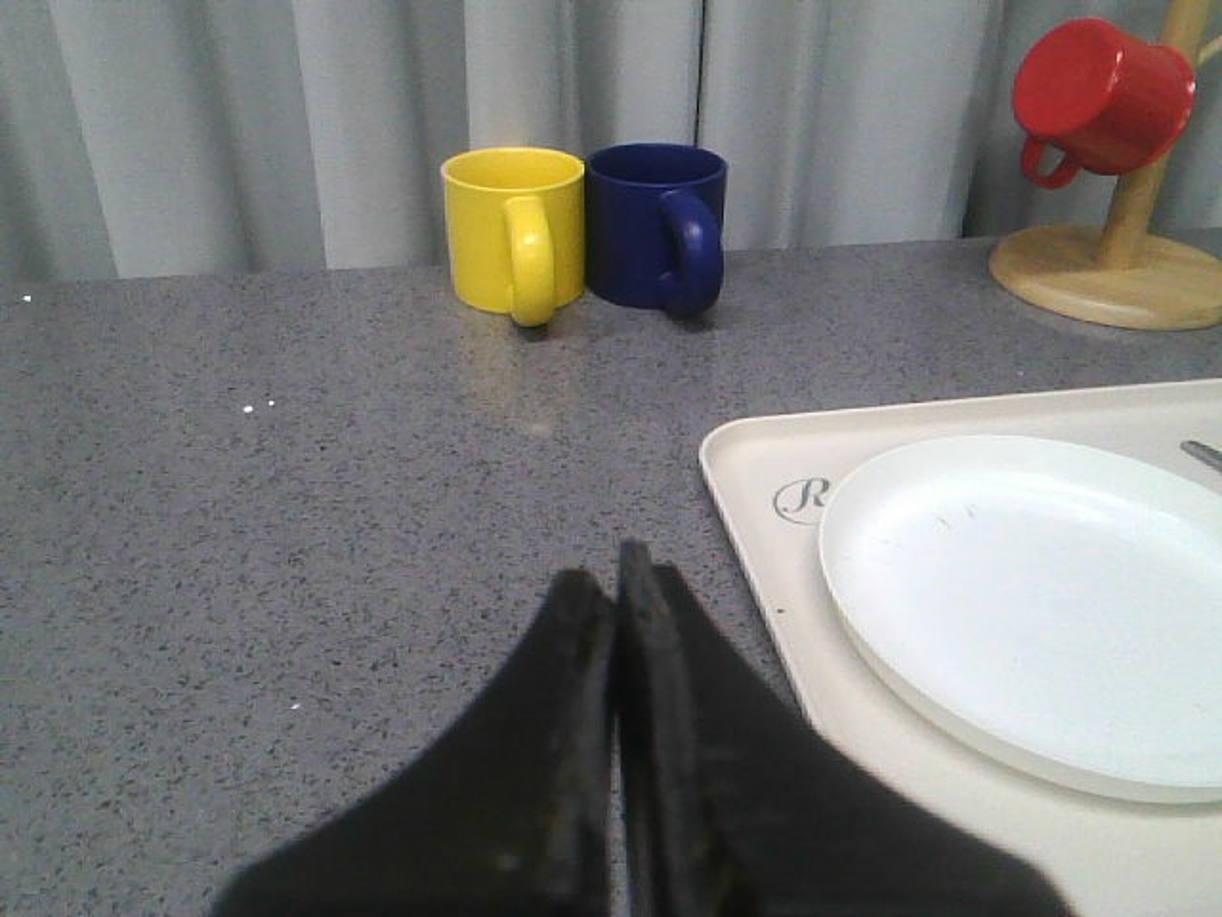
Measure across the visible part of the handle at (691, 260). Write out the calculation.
Physical size ≈ 6.9 cm
Edge pixels: (690, 314), (693, 196)
Size in the image = sqrt((693 - 690)^2 + (314 - 196)^2) = 118 px
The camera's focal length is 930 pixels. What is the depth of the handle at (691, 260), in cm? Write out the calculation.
Depth = focal length * physical size / size in the image = 930 * 6.9 / 118 = 54.4 cm
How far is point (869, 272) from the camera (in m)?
0.642
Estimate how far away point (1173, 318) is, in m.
0.563
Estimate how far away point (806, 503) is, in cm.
41.6
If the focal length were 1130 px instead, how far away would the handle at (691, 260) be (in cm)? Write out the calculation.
Depth = focal length * physical size / size in the image = 1130 * 6.9 / 118 = 66.1 cm
